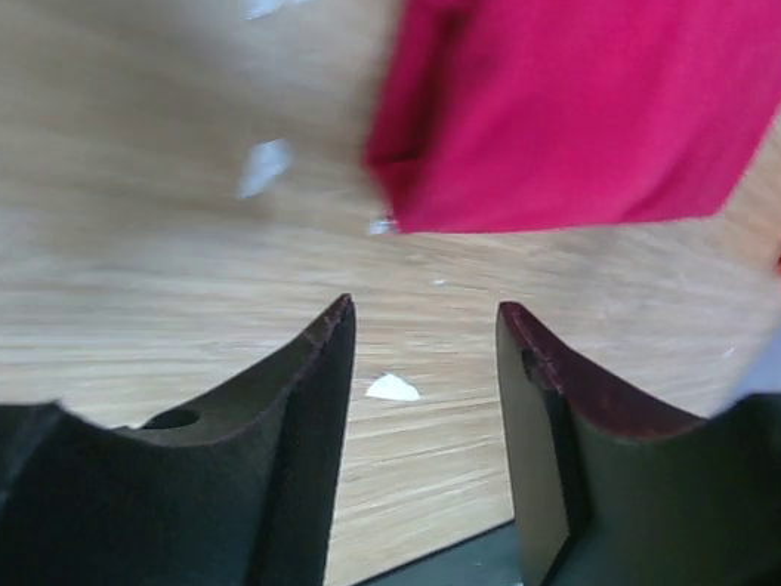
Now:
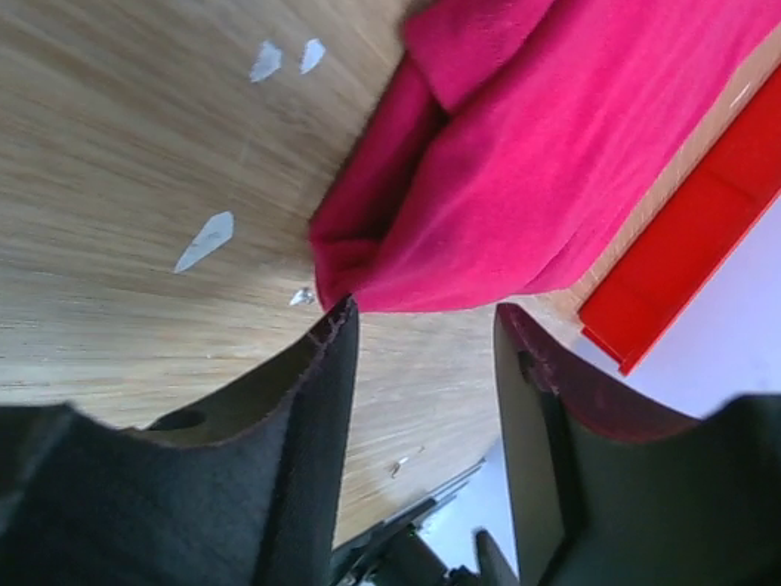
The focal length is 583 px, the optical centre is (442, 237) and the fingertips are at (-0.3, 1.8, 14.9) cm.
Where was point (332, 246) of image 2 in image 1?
[384, 169]
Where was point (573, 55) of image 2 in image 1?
out of view
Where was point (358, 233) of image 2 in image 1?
[405, 153]
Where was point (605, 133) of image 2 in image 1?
[677, 19]
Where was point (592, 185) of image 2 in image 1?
[678, 82]
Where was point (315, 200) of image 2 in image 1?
[362, 127]
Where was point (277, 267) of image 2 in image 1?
[343, 195]
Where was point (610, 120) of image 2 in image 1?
[679, 4]
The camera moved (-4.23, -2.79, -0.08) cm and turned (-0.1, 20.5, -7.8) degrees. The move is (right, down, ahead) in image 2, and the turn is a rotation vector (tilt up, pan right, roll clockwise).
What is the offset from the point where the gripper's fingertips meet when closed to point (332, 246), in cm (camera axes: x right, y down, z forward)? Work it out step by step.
Match in image 1: (384, 169)
Lens distortion: small
Corrected for the turn = (384, 169) rotated by (0.1, -20.5, 7.8) degrees = (168, 137)
Shift in x = 168 - 332 = -164 px
Pixels from centre = 168 - 442 = -274 px
Depth = (focal length · move right - pixels from centre · move ahead) / shift = (583 · (-4.23) - (-274) · (-0.08)) / (-164) = (-2466.09 - 21.92) / (-164) = -2488.01 / (-164) = 15.2 cm
Right of the camera = (x - centre x) · depth / focal length = (332 - 442) · 15.2 / 583 = -2.9 cm
Down from the camera = (y - centre y) · depth / focal length = (246 - 237) · 15.2 / 583 = 0.2 cm
From the fingertips = (right, down, depth) - fingertips = (-2.9, 0.2, 15.2) - (-0.3, 1.8, 14.9) = (-2.6, -1.6, 0.3) cm
Between the fingers? maybe
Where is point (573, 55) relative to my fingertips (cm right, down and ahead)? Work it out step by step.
Match in image 1: out of view, so can't triangulate
Depth by eye ≈ 14.3 cm
Right of the camera = (x - centre x) · depth / focal length = (573 - 442) · 14.3 / 583 = 3.2 cm
Down from the camera = (y - centre y) · depth / focal length = (55 - 237) · 14.3 / 583 = -4.5 cm
From the fingertips = (right, down, depth) - fingertips = (3.2, -4.5, 14.3) - (-0.3, 1.8, 14.9) = (3.5, -6.3, -0.6) cm
Between the fingers? no
